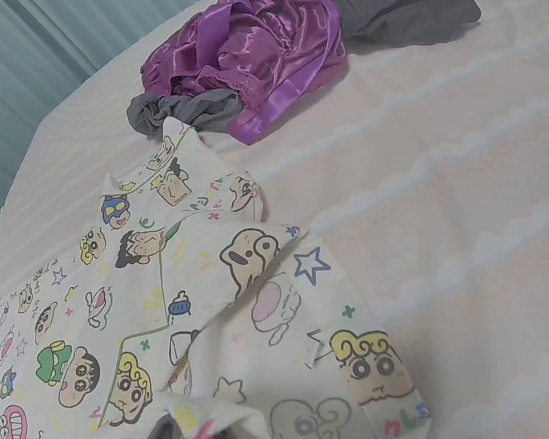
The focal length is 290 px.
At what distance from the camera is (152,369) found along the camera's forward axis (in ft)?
0.56

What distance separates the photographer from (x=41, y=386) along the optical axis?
0.19 m

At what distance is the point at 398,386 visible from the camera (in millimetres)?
134

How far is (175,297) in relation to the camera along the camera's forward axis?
18.3 centimetres

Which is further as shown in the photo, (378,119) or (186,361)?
(378,119)

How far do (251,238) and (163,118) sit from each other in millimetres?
245

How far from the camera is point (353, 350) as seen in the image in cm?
14.9

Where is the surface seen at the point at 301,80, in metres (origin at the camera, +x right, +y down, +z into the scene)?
(0.032, -0.138, 0.289)

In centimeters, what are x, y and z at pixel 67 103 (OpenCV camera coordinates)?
(-76.7, -49.7, 91.3)

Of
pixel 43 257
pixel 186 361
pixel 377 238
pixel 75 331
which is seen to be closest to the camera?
pixel 186 361

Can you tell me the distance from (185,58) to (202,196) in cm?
20.1

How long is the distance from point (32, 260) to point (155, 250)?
28.3 centimetres

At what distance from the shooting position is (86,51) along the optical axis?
3.709 feet

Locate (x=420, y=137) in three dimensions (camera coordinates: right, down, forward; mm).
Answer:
(120, -67, 235)

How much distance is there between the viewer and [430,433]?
0.12 m

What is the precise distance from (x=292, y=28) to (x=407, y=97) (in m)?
0.15

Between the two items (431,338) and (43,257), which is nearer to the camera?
(431,338)

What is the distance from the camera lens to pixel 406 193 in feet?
0.69

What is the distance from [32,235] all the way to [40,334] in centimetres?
24.6

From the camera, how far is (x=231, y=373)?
16.7 cm

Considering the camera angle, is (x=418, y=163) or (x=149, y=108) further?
(x=149, y=108)

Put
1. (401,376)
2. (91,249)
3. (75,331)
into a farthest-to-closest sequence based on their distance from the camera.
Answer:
(91,249), (75,331), (401,376)

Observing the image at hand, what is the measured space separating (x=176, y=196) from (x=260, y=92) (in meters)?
0.13
